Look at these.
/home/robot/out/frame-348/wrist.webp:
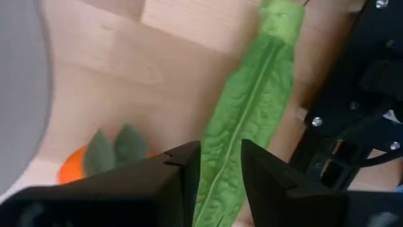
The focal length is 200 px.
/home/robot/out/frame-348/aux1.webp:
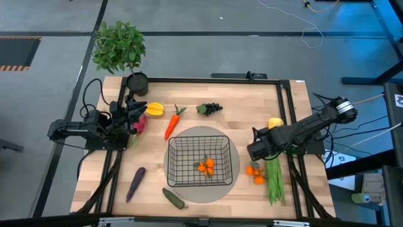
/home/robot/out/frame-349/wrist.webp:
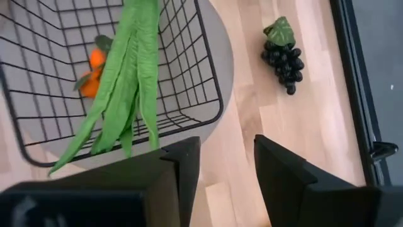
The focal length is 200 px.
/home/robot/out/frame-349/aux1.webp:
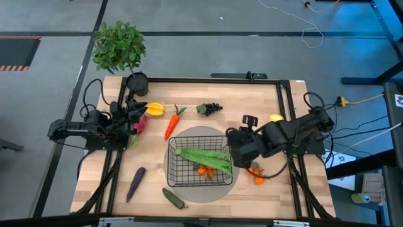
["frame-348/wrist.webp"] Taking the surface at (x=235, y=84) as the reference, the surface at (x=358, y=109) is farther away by 1.4 in.
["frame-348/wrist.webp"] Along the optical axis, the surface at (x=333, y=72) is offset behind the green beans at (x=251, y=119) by 0.9 in.
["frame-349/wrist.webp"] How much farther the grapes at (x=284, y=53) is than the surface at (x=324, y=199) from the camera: 13.0 in.
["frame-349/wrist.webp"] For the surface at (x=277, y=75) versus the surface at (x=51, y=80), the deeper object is the surface at (x=277, y=75).
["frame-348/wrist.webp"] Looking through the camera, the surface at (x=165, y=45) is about 6.7 in away.
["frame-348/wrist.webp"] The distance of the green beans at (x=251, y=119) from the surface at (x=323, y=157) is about 4.3 in.
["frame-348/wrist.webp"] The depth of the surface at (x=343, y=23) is 7.5 in.
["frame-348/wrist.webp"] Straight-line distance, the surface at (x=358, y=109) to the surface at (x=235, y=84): 5.0 in.
